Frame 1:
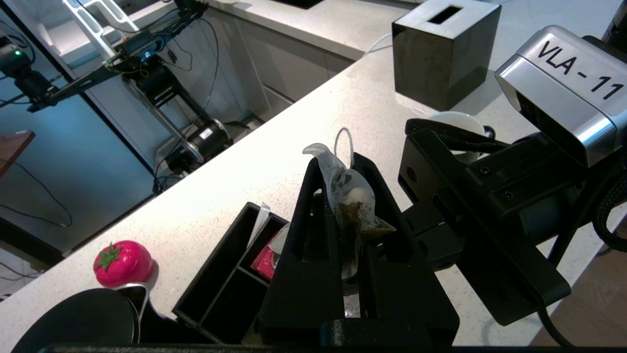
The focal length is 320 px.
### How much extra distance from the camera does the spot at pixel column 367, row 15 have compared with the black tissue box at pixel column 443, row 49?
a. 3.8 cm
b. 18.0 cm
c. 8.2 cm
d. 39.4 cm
d

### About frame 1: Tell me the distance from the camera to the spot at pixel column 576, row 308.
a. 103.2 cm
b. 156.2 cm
a

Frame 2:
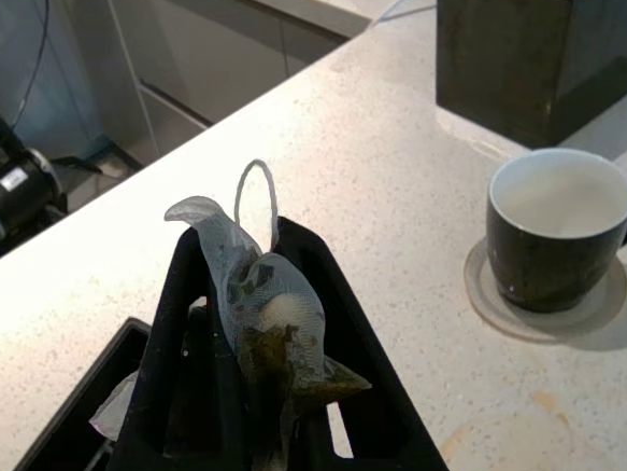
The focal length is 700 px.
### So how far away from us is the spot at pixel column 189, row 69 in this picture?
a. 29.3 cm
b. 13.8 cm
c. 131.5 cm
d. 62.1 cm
c

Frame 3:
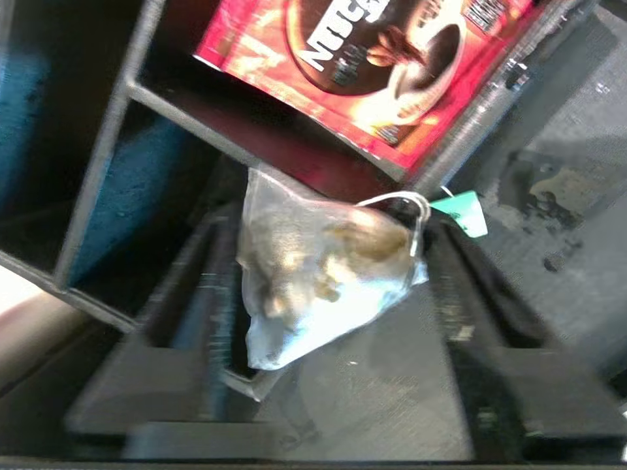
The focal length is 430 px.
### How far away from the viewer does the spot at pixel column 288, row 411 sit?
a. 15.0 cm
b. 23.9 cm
b

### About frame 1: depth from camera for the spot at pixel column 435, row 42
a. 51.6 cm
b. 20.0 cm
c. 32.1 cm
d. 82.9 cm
a

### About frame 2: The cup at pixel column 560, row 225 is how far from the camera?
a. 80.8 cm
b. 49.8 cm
b

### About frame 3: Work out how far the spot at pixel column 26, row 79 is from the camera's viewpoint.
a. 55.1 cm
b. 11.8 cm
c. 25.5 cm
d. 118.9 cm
b

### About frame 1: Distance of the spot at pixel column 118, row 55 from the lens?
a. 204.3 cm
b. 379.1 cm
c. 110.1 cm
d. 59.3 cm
c

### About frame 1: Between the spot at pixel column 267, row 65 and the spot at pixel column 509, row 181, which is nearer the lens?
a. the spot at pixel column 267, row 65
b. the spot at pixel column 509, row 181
b

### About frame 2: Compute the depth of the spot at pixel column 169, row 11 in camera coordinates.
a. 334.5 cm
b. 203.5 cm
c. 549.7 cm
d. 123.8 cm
d

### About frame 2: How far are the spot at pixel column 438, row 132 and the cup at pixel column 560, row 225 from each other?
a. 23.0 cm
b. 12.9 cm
a

